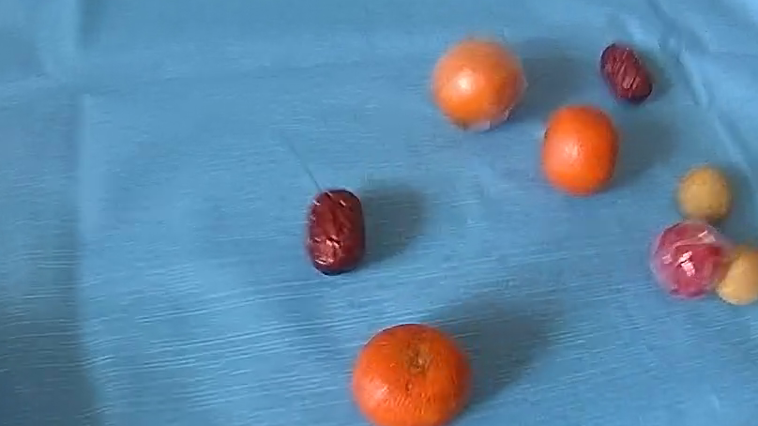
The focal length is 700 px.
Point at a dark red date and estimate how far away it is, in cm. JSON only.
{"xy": [334, 231], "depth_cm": 24.1}
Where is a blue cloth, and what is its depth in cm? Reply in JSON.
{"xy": [159, 118], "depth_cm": 27.9}
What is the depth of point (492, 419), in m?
0.225
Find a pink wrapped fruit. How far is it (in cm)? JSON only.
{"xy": [689, 259], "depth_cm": 24.7}
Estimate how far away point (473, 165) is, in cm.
27.9
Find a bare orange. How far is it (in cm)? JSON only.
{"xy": [412, 378], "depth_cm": 20.9}
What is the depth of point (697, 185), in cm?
27.0
